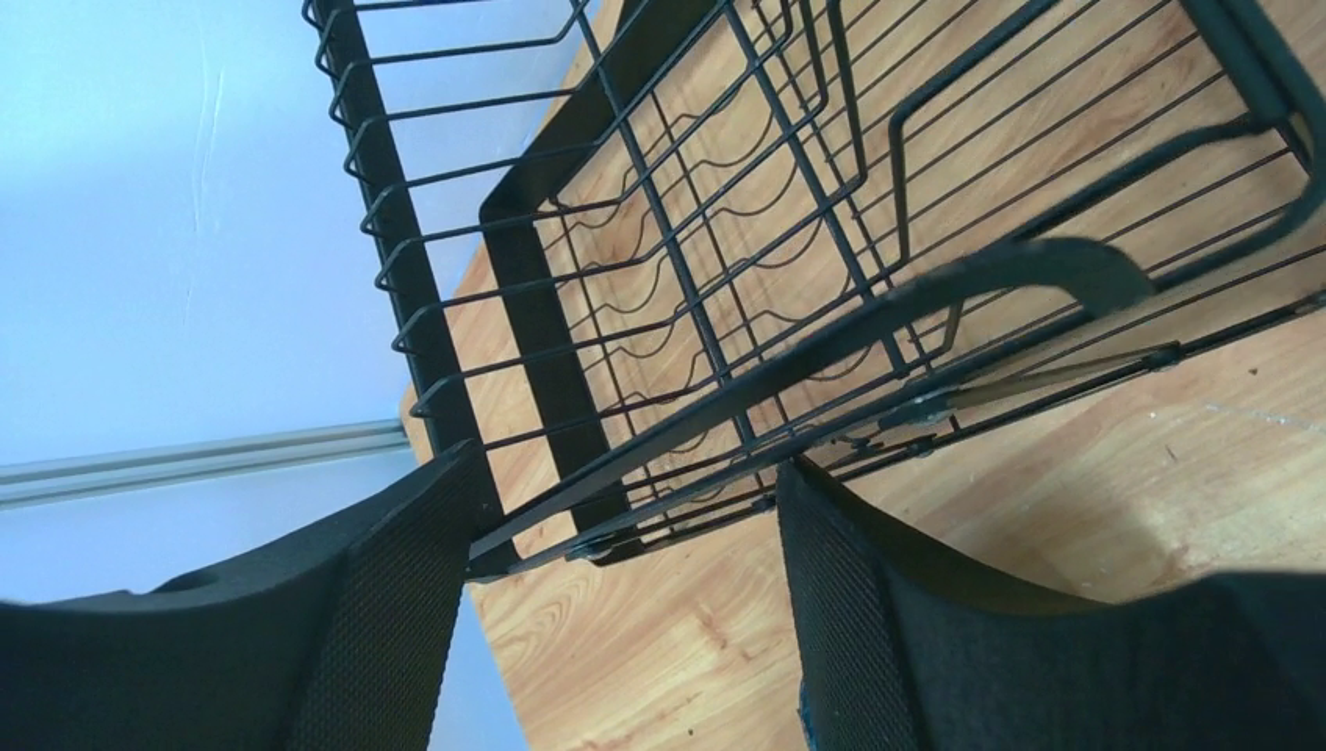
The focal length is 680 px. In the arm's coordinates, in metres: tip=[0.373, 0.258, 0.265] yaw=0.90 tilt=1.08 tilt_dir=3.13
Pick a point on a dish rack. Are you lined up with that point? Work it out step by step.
Dish rack: at (913, 226)
Where the gripper would land if lowered straight down: (1042, 381)
Gap right in the picture ≈ -0.064 m
Gap up in the picture ≈ 0.076 m
Picture right, in the arm's axes = (cos(yaw), sin(yaw)) = (cos(0.90), sin(0.90)) = (0.622, 0.783)
Picture up, in the arm's axes = (-sin(yaw), cos(yaw)) = (-0.783, 0.622)
Move = gap right · picture right + gap up · picture up = -0.064 · (0.622, 0.783) + 0.076 · (-0.783, 0.622) = (-0.099, -0.003) m
New position = tip + move = (0.373, 0.258) + (-0.099, -0.003) = (0.274, 0.255) m
Length of the move = √((-0.099)² + (-0.003)²) = 0.099 m
Lined up (within 0.02 m)? 0.099 ≥ 0.02, so no
